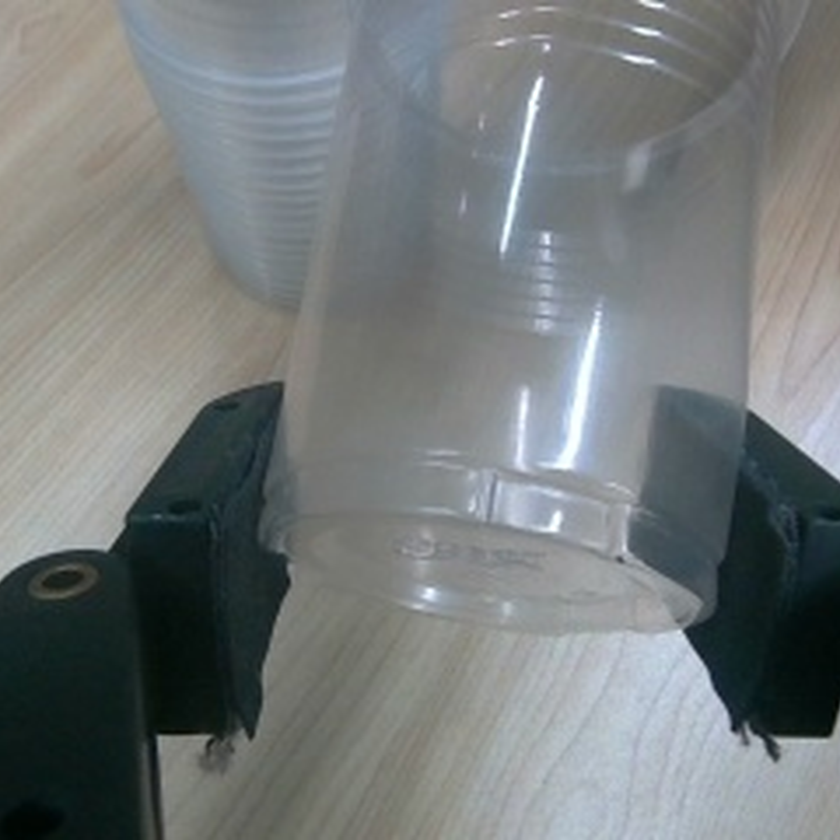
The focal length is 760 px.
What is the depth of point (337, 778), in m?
0.183
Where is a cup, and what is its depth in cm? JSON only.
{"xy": [505, 463], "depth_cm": 7.1}
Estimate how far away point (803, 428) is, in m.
0.214
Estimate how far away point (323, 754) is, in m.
0.185
